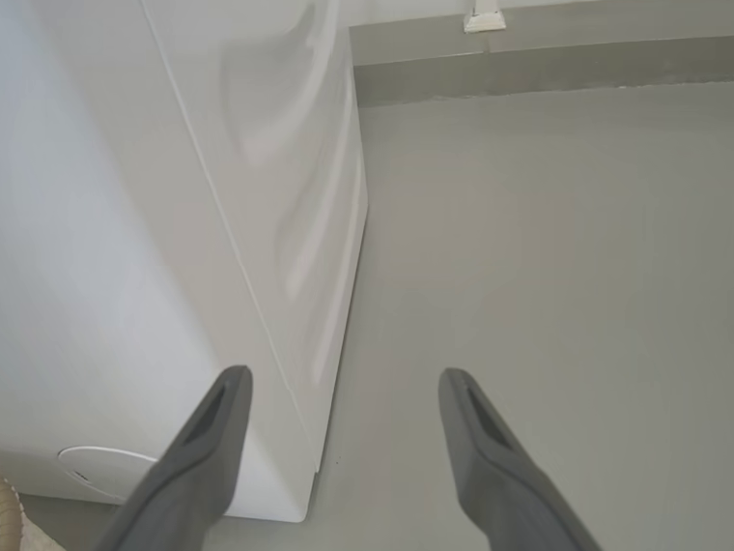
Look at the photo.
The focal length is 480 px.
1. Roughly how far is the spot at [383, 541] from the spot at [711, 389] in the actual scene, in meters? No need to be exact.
Around 0.28 meters.
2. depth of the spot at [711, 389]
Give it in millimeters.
377 millimeters from the camera.
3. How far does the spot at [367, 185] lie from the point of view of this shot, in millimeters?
I'd say 647 millimeters.
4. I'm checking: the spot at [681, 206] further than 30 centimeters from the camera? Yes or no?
Yes
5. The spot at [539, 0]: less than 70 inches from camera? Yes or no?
Yes
